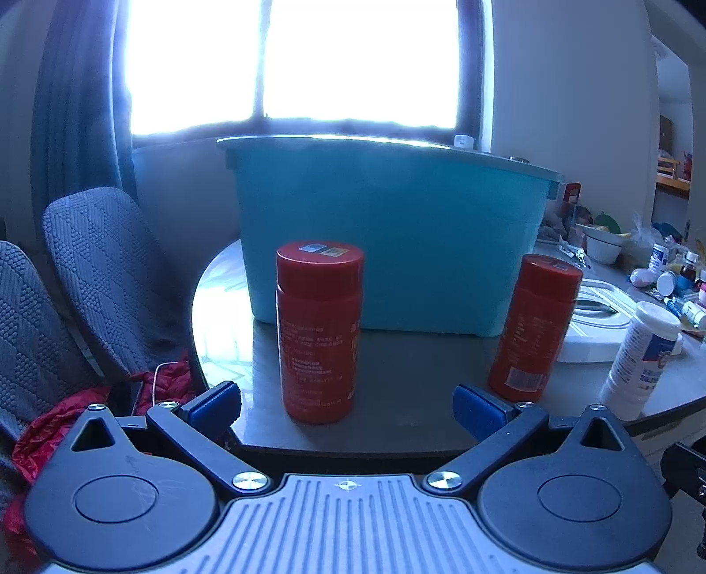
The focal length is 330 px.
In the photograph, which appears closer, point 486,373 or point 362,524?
point 362,524

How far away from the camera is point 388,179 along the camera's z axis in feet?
0.807

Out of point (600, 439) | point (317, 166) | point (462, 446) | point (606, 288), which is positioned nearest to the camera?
point (600, 439)

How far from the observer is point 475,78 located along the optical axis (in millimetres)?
906

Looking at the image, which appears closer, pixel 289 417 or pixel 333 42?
pixel 289 417

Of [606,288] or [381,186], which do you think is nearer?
[381,186]

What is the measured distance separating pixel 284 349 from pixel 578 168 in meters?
1.199

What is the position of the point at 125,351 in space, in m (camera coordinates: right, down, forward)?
(-0.492, 0.097, 0.592)

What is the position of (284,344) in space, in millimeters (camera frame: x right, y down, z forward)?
(-39, 22, 189)

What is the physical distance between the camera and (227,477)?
61mm

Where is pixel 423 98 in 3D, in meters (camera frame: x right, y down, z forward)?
(0.256, -0.742, 0.991)

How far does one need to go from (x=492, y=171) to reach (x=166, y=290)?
918 millimetres

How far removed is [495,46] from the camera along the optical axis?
738 millimetres

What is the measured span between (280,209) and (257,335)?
0.401ft

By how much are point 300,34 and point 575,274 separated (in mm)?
1197

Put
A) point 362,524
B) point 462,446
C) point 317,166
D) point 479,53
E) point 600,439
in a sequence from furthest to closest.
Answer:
point 479,53 > point 317,166 > point 462,446 > point 600,439 > point 362,524

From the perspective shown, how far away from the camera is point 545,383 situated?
0.734ft

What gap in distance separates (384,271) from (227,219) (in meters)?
0.839

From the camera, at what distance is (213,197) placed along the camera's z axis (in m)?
0.941

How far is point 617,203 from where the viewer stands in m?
0.923

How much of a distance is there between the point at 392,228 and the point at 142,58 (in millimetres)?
1367

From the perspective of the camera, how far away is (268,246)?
0.934ft

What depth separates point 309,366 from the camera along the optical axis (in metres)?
0.187
